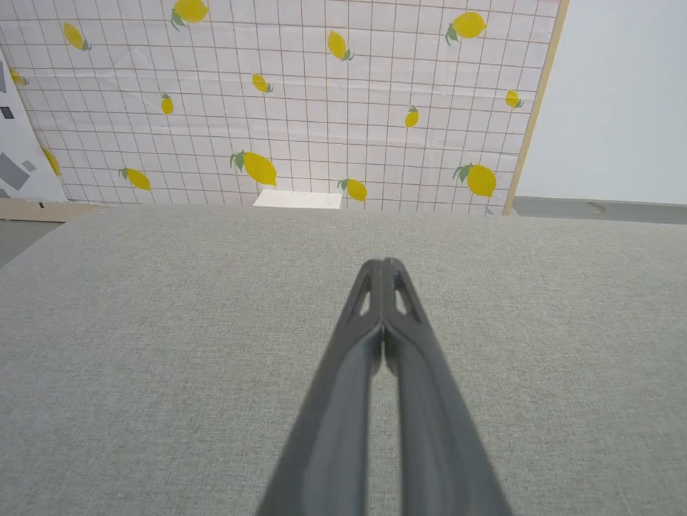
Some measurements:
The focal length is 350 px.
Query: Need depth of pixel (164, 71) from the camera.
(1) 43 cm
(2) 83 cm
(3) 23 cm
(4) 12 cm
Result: 2
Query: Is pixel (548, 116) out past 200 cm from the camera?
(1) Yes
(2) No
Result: 2
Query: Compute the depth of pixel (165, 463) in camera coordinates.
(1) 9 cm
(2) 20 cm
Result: 2
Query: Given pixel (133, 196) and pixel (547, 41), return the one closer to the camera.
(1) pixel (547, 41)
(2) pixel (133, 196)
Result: 1
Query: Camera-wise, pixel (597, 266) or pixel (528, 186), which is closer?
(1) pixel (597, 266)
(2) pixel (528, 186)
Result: 1
